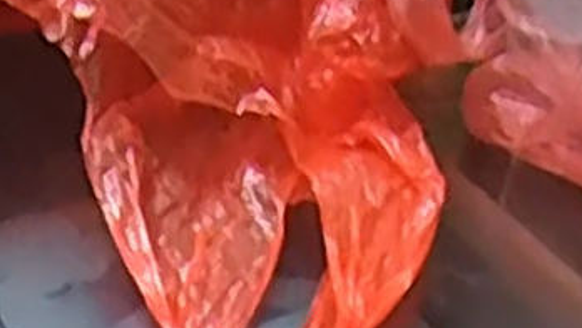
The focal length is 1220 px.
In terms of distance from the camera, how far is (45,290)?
0.413 meters

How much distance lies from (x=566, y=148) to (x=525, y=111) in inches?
0.96

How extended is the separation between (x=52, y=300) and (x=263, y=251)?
0.245 ft

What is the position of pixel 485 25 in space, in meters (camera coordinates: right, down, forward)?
(0.083, -0.059, 0.519)

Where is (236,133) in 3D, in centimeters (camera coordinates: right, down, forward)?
(-2.2, -1.2, 48.9)

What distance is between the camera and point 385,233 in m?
0.434

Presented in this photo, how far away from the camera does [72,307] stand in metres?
0.408

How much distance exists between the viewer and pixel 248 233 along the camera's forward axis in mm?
437

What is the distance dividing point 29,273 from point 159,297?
0.188 feet

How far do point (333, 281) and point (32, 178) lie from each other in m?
0.139

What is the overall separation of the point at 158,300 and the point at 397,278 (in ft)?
0.273

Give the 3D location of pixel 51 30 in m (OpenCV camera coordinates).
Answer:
(-0.089, -0.049, 0.446)

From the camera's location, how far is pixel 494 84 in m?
0.503

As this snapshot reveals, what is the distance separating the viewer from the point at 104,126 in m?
0.442

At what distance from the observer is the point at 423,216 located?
17.25 inches

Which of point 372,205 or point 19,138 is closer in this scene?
point 372,205

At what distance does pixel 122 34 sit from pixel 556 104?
0.171 metres

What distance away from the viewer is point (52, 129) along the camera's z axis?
49.5cm

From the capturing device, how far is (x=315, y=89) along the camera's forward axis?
0.493 m
